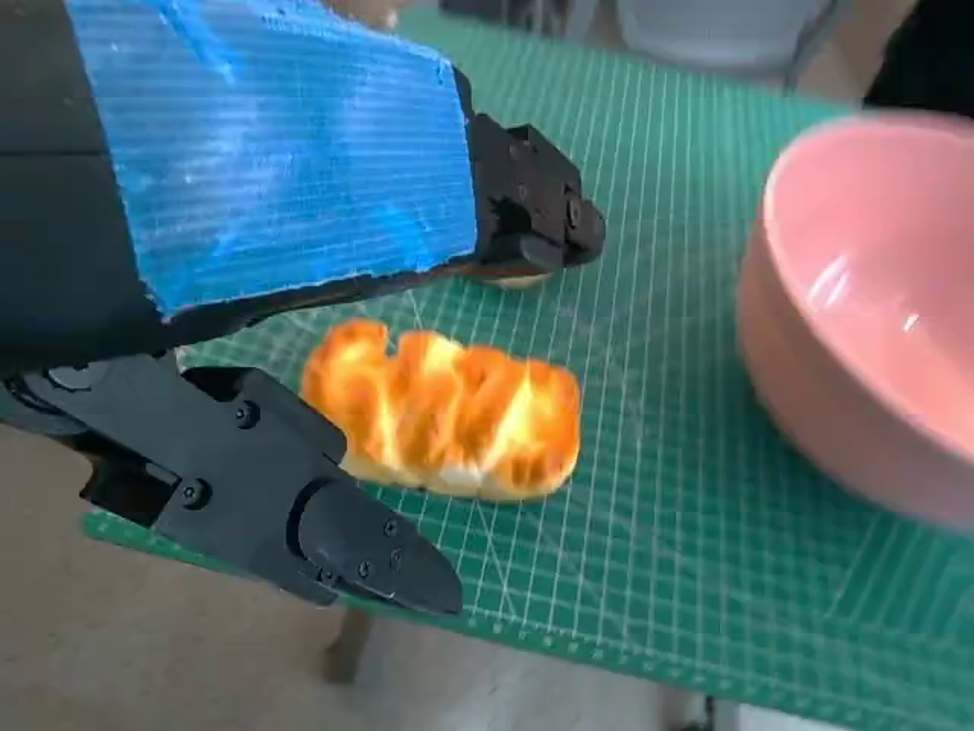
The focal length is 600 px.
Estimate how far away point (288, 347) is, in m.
0.273
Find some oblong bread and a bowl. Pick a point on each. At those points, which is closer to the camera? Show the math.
Oblong bread: pixel (440, 408), depth ~ 20.6 cm
Bowl: pixel (874, 303), depth ~ 31.3 cm
Comparison: 20.6 < 31.3
Closer to the camera: oblong bread
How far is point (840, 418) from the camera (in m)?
0.193
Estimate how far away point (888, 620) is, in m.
0.234
